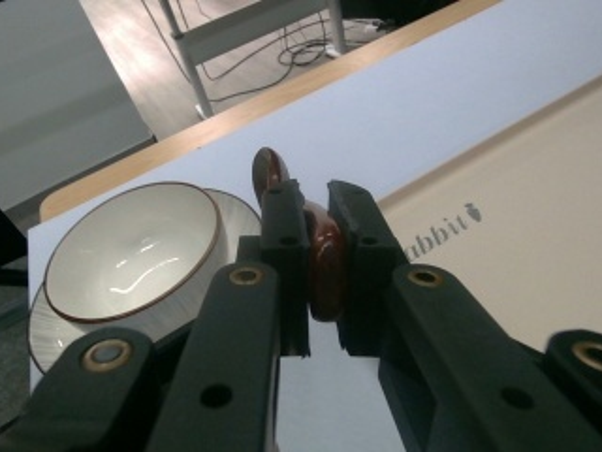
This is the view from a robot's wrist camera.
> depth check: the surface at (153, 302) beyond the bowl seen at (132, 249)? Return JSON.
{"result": false}
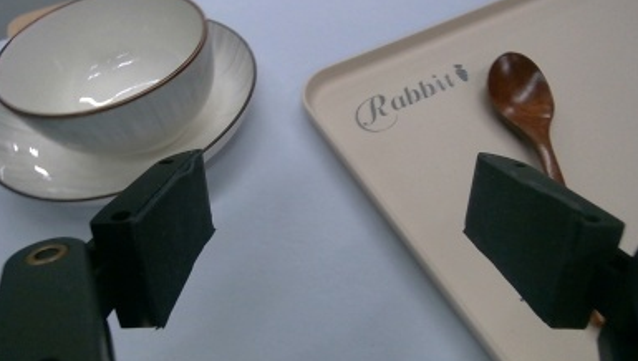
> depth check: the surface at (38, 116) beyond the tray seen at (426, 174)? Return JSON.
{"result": false}
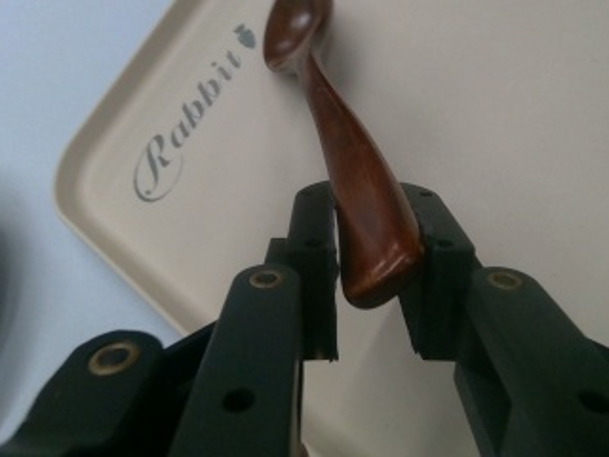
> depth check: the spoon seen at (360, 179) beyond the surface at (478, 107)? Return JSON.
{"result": false}
